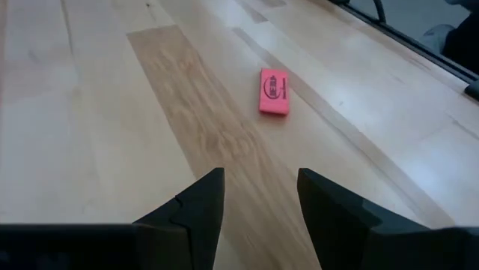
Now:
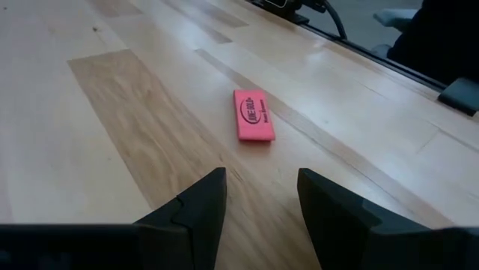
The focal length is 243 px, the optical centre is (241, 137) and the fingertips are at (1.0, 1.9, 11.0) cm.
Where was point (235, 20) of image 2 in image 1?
[275, 0]
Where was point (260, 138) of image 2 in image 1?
[276, 112]
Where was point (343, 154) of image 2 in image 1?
[350, 133]
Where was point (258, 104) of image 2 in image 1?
[280, 82]
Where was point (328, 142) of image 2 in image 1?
[337, 120]
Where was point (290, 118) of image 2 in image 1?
[307, 97]
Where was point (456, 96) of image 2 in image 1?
out of view
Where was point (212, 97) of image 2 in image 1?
[242, 72]
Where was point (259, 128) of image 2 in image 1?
[277, 103]
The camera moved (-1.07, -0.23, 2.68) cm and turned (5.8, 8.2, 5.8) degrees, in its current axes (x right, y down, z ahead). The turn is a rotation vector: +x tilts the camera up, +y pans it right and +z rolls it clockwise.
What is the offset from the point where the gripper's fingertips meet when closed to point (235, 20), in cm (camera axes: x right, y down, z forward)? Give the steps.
Match in image 1: (275, 0)
Lens distortion: small, but the parallax is too slight for a reliable depth
Depth by eye ≈ 27.0 cm
Right of the camera = (x - centre x) · depth / focal length = (235 - 241) · 27.0 / 243 = -0.7 cm
Down from the camera = (y - centre y) · depth / focal length = (20 - 137) · 27.0 / 243 = -13.0 cm
Offset = (right, down, depth) - fingertips = (-0.7, -13.0, 27.0) - (1.0, 1.9, 11.0) = (-1.7, -14.9, 16.0) cm
If I closed now, would that point be between the fingertips? no
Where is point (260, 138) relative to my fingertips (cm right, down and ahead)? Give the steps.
Match in image 1: (276, 112)
Lens distortion: small
Corrected for the turn = (276, 112) rotated by (-5.8, -8.2, -5.8) degrees = (239, 135)
Shift in x = 239 - 260 = -21 px
Pixels from centre = 239 - 241 = -2 px
Depth = (focal length · move right - pixels from centre · move ahead) / shift = (243 · (-1.07) - (-2) · 2.68) / (-21) = (-260.01 - (-5.36)) / (-21) = -254.65 / (-21) = 12.1 cm
Right of the camera = (x - centre x) · depth / focal length = (260 - 241) · 12.1 / 243 = 0.9 cm
Down from the camera = (y - centre y) · depth / focal length = (138 - 137) · 12.1 / 243 = 0.0 cm
Offset = (right, down, depth) - fingertips = (0.9, 0.0, 12.1) - (1.0, 1.9, 11.0) = (-0.1, -1.9, 1.1) cm
If I closed now, would that point be between the fingertips? no
